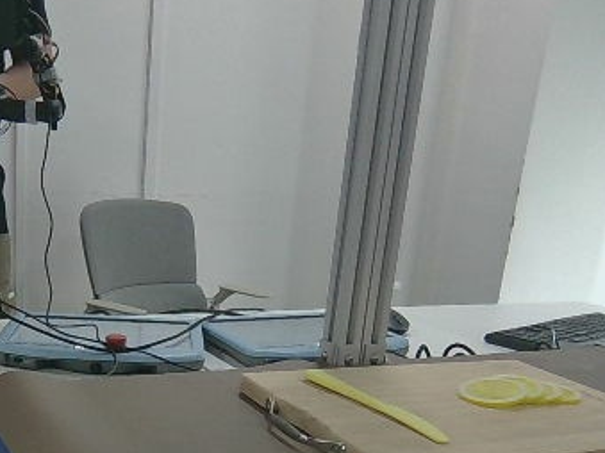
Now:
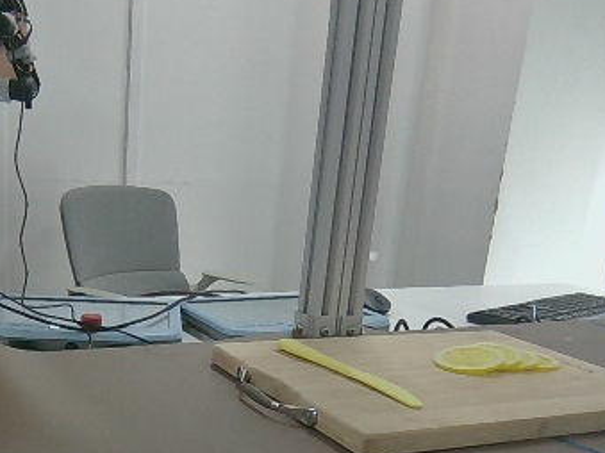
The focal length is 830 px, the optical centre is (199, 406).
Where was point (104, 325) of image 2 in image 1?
[128, 346]
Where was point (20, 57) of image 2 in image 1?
[46, 80]
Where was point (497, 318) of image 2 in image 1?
[515, 340]
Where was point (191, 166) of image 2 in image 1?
[209, 180]
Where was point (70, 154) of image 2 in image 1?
[90, 168]
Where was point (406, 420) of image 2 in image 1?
out of view
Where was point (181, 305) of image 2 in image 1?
[202, 325]
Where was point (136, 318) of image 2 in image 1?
[159, 338]
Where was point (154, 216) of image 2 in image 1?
[171, 230]
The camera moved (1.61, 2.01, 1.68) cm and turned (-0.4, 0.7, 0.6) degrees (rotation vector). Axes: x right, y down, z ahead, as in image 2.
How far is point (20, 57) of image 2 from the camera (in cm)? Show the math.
Match in image 1: (46, 80)
Lens distortion: small
Without the rotation = (46, 80) rotated by (0.4, -0.7, -0.6) degrees = (32, 74)
Parallax in y = 74 − 57 = 17 px
Pixels from centre = 74 − 406 = -332 px
Depth = (focal length × move down − pixels from centre × move ahead) ÷ parallax = (830 × 2.01 − (-332) × 1.68) ÷ 17 = (1668.3 − (-557.76)) ÷ 17 = 2226.06 ÷ 17 = 130.9 cm
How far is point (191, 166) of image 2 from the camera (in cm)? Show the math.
Match in image 1: (209, 180)
Lens distortion: small
Without the rotation = (209, 180) rotated by (0.4, -0.7, -0.6) degrees = (196, 174)
Parallax in y = 174 − 166 = 8 px, too small to triangulate
Depth by eye ≈ 278.4 cm
